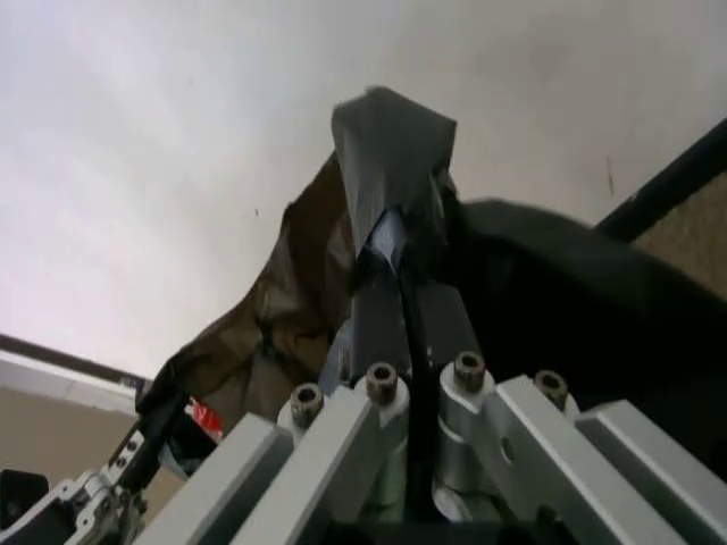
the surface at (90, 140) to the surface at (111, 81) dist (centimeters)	9.4
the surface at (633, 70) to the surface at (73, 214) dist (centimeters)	75.6
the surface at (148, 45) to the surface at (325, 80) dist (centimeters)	19.1
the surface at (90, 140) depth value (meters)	0.481
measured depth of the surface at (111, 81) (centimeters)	42.4
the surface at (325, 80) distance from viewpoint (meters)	0.404
